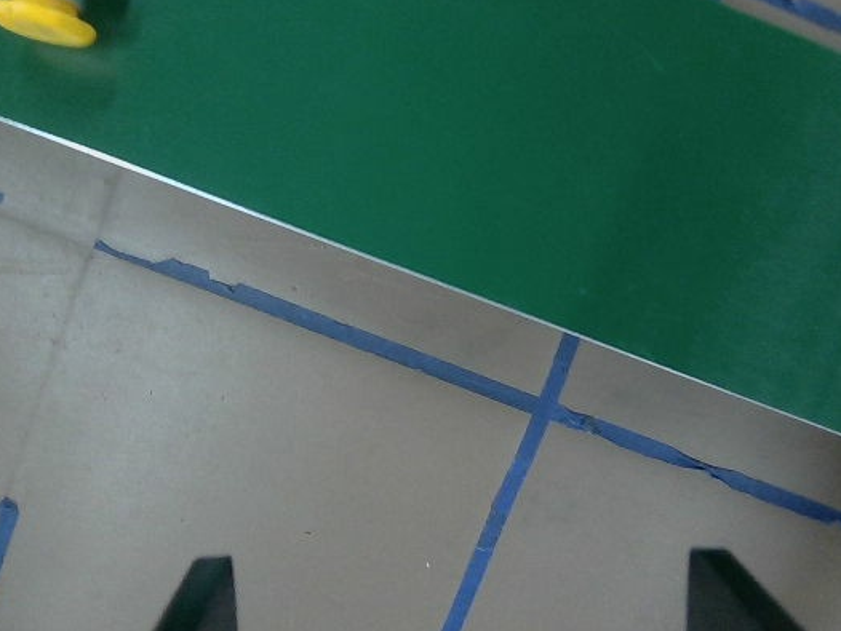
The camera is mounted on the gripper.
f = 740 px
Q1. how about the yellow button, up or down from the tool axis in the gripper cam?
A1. Up.

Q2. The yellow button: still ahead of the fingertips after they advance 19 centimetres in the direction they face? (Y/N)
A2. N.

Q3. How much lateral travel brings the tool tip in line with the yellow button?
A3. 15.3 centimetres left.

